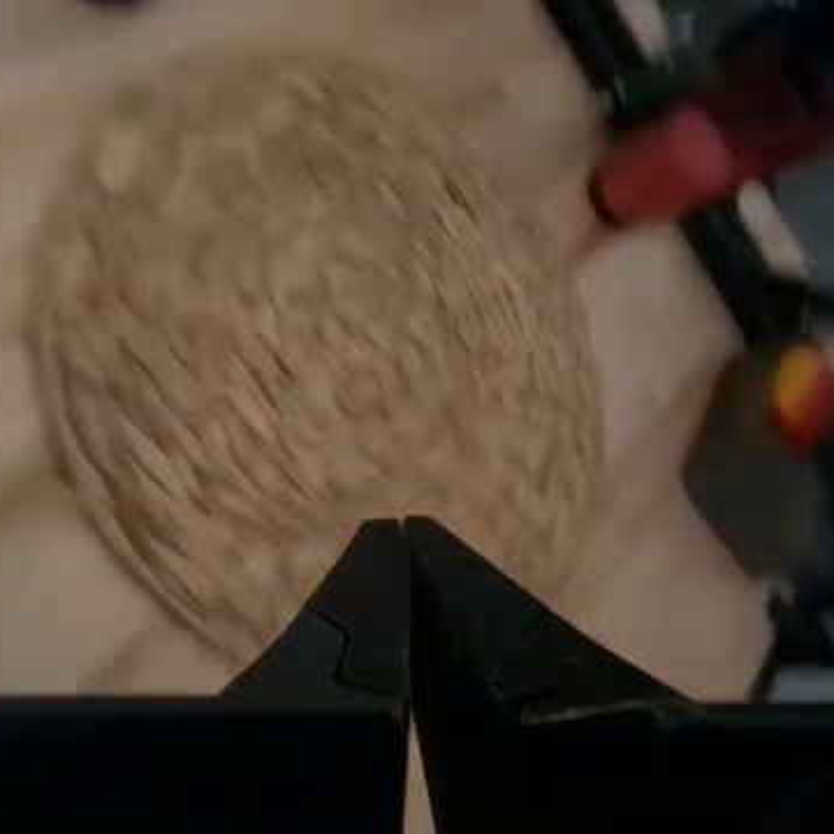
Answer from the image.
the placemat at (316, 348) L/R of the fingertips = left
jaw tips to the placemat forward along the gripper's axis (centimeters) = 29
